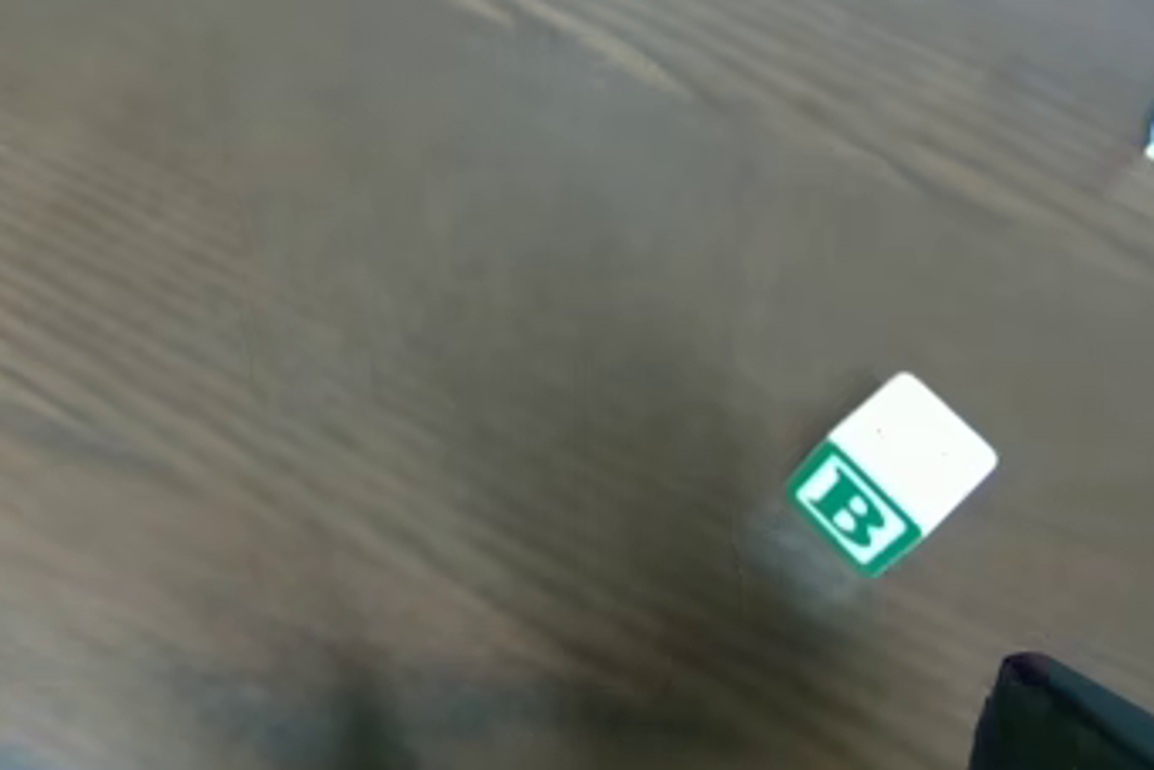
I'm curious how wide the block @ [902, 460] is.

approximately 41 millimeters

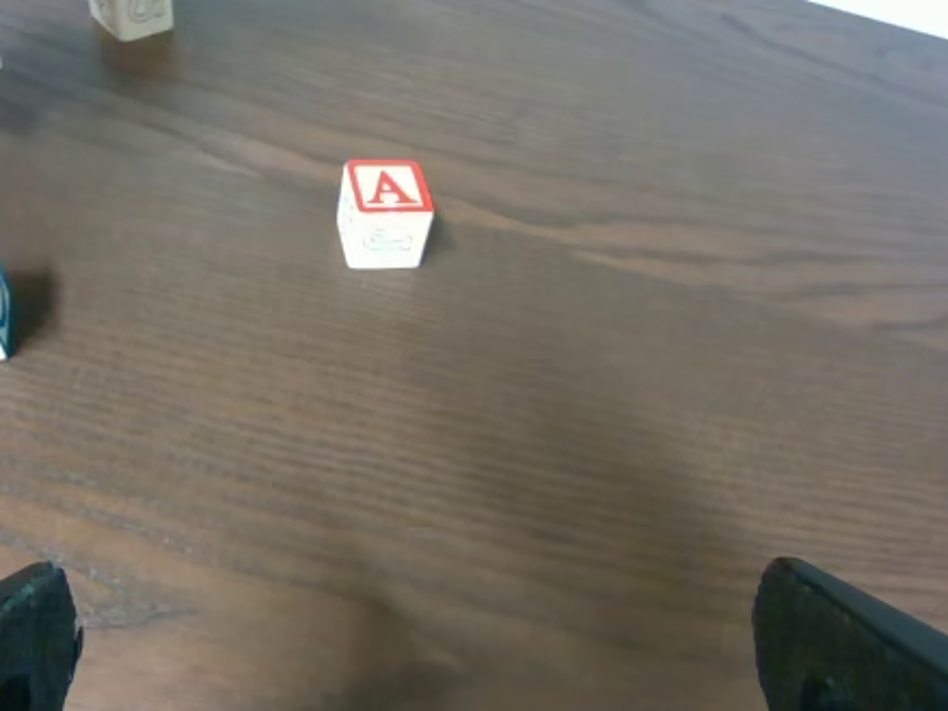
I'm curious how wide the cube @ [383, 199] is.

approximately 37 millimeters

